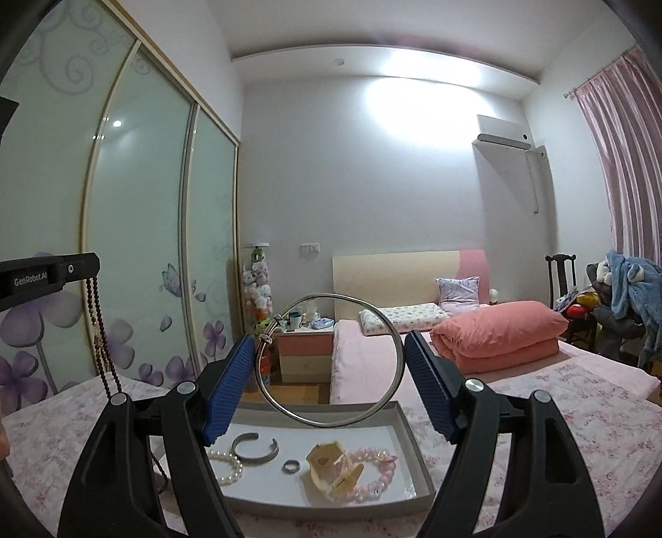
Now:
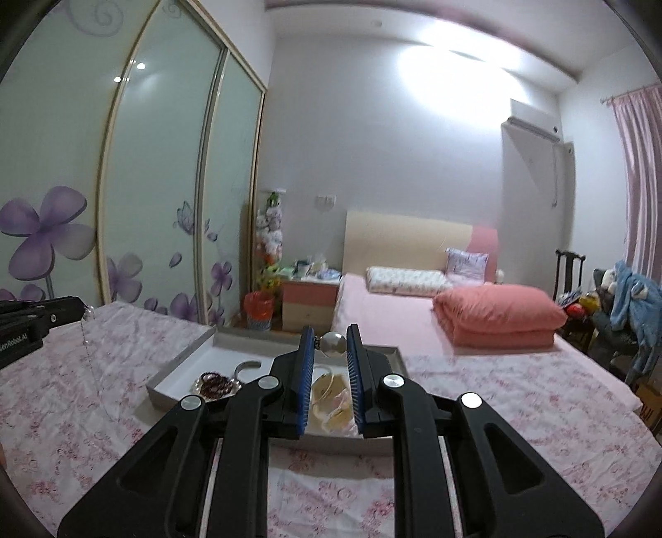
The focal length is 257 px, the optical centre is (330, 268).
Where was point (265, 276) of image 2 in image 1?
[258, 332]
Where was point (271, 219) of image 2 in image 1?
[258, 273]
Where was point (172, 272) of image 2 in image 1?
[164, 336]
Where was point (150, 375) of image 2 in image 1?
hidden
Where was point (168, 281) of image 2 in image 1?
[160, 345]
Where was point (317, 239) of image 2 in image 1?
[305, 289]
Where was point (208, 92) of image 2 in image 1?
[182, 150]
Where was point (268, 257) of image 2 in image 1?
[259, 312]
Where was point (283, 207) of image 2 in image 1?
[268, 260]
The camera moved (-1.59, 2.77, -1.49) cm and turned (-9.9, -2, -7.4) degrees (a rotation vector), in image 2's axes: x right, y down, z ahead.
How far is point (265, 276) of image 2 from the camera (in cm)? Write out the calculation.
In image 1: (258, 332)
Lens distortion: small
With the camera's turn undone = (258, 332) rotated by (9.9, 2, 7.4) degrees = (265, 277)
Shift in y = 277 - 276 = 1 px, too small to triangulate
Depth by eye ~ 211.8 cm
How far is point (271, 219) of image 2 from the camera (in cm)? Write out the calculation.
In image 1: (258, 273)
Lens distortion: small
With the camera's turn undone = (258, 273) rotated by (9.9, 2, 7.4) degrees = (269, 220)
Shift in x = 269 - 271 = -2 px, too small to triangulate
Depth by eye ~ 207.1 cm
